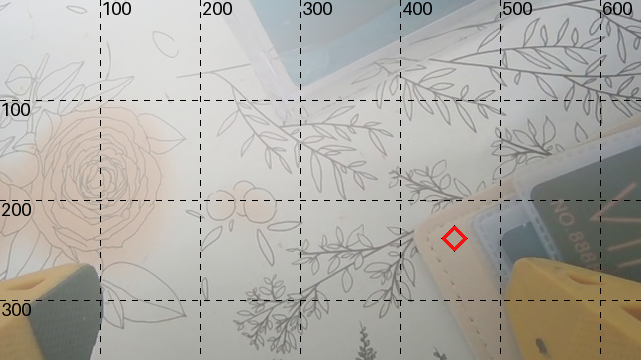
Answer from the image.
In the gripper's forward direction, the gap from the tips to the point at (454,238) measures 1.2 centimeters.
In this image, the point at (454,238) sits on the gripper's right.
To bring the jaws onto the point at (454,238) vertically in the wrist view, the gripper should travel 0.3 centimeters up.
